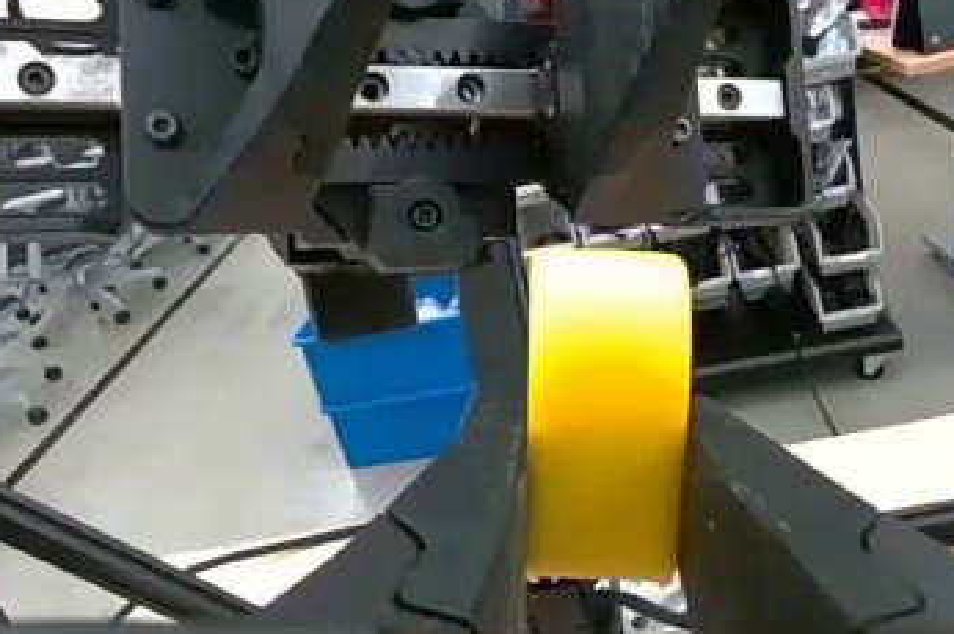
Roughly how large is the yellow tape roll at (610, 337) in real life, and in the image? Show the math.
Real size ≈ 3.6 cm
Opposite edges: (605, 576), (612, 251)
Size in pixels = √((612 - 605)² + (576 - 251)²) = 325 px
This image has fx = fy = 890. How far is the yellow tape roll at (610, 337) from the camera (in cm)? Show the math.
Distance from the camera = focal length · real size / size in pixels = 890 · 3.6 / 325 = 9.9 cm
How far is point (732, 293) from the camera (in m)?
2.181
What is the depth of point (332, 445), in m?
2.511
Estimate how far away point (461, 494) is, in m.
0.078
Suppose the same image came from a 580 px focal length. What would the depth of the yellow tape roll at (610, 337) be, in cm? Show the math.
Distance from the camera = focal length · real size / size in pixels = 580 · 3.6 / 325 = 6.4 cm
